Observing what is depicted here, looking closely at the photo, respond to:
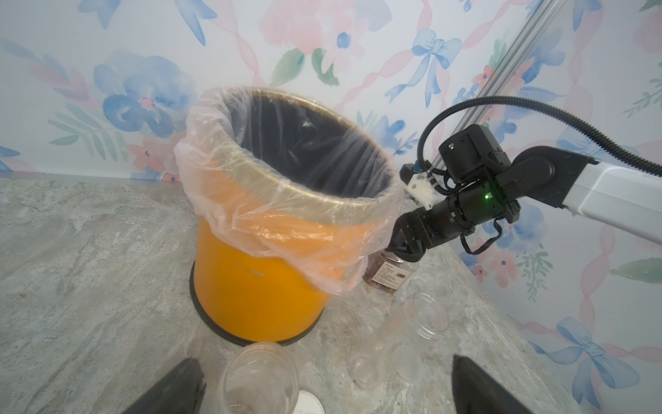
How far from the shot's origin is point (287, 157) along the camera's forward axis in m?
0.43

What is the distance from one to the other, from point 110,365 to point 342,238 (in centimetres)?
30.8

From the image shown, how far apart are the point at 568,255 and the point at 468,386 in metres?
0.74

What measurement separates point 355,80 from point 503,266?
1.999ft

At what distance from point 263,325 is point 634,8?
89.9cm

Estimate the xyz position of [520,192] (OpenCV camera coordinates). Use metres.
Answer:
(0.236, -0.017, 0.328)

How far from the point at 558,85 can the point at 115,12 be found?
895mm

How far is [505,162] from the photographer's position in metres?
0.34

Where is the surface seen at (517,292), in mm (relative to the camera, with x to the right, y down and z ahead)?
(497, 216, 689)

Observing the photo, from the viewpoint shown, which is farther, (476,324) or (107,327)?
(476,324)

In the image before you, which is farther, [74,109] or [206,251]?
[74,109]

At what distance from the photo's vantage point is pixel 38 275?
0.33 m

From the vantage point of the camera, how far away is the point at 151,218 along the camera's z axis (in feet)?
1.49

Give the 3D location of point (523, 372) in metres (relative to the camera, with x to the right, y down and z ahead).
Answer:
(0.403, 0.324, 0.531)

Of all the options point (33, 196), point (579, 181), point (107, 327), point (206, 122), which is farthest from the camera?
point (33, 196)

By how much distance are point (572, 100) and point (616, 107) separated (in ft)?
0.26

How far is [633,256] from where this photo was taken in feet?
1.73

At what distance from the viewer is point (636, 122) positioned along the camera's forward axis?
1.757 feet

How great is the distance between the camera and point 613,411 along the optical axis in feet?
1.75

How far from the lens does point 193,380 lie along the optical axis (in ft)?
0.27

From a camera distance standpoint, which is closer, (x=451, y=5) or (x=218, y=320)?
(x=218, y=320)

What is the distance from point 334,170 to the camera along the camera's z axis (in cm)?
42.0

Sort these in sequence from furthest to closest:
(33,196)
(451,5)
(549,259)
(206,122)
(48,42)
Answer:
(549,259)
(451,5)
(33,196)
(48,42)
(206,122)
